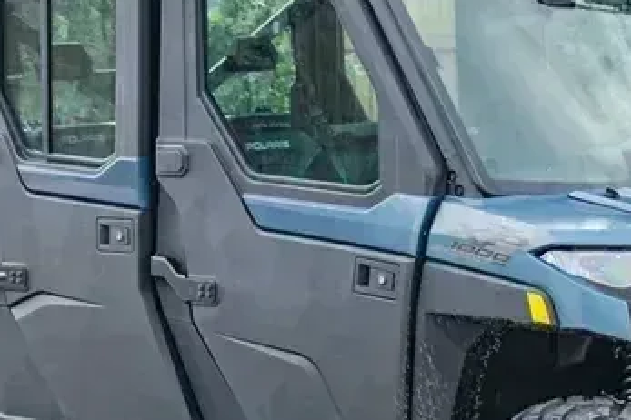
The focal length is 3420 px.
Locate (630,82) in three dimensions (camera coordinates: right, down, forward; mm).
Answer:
(976, -395, 10603)

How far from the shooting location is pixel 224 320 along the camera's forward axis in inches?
416

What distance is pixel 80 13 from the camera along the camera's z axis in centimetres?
1115

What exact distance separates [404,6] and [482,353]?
1.06 meters

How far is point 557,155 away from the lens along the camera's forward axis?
1019 centimetres

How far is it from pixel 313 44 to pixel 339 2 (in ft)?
0.69

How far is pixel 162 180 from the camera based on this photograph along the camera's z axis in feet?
35.2

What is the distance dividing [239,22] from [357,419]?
4.33 feet

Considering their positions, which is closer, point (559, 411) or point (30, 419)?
point (559, 411)

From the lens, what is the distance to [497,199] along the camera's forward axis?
9.88m

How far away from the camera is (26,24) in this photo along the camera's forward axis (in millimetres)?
11430

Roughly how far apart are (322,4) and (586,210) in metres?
1.10

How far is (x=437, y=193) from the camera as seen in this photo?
32.7 feet

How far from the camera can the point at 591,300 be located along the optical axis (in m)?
9.45

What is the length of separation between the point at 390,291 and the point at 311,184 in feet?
1.60

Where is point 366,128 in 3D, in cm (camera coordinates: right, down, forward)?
(15, -24, 1018)

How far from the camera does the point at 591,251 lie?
9579 mm

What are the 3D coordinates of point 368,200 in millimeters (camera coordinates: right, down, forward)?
(156, -27, 10104)

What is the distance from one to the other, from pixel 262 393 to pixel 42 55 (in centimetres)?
151
